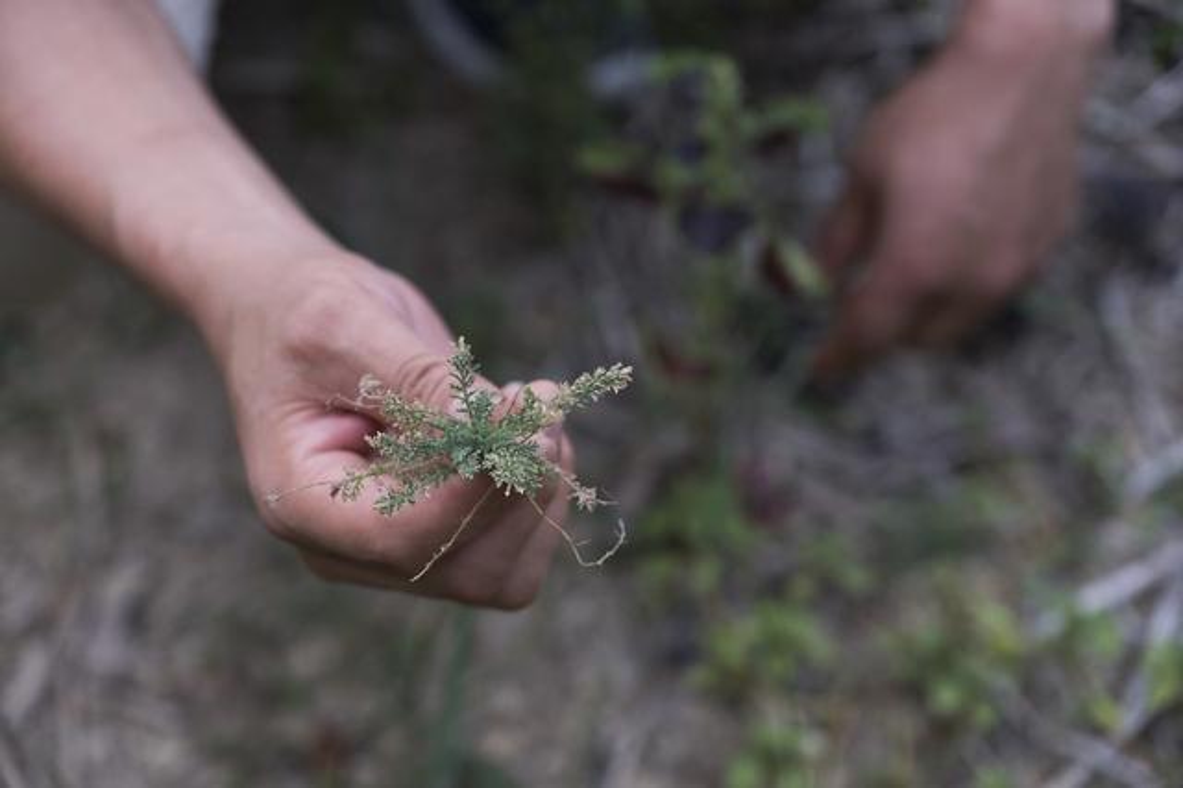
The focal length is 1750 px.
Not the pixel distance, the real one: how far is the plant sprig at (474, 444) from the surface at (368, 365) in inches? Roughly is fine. 3 inches.
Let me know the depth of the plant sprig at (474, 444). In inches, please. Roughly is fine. 18 inches.
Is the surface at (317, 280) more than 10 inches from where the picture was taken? Yes.
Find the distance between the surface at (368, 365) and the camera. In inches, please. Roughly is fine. 21 inches.
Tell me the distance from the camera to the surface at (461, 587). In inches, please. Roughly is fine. 22 inches.
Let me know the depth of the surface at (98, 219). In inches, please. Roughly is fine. 25 inches.
